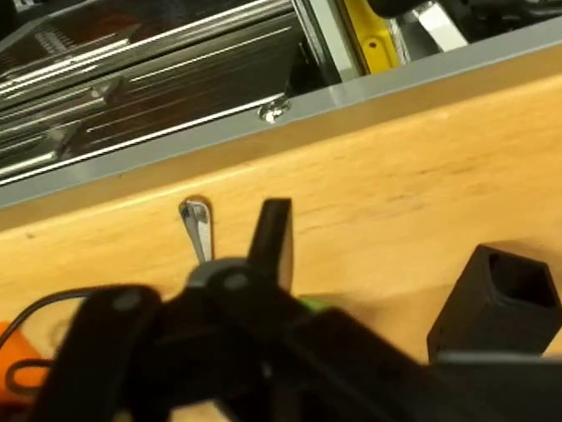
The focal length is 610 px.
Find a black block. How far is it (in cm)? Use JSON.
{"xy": [500, 314], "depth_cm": 31.6}
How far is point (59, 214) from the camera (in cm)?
36.4
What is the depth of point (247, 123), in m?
0.376
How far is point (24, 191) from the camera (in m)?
0.413
